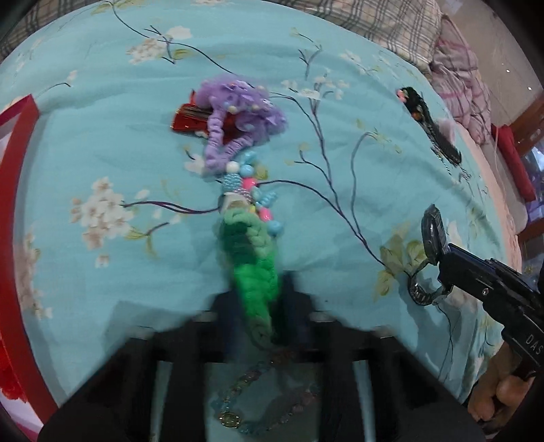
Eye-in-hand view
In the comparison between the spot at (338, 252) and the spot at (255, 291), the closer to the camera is the spot at (255, 291).
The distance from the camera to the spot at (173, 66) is 146 mm.
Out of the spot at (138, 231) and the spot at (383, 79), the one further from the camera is the spot at (383, 79).
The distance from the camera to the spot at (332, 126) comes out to 163 mm.
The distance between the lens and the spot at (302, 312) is 80 mm.
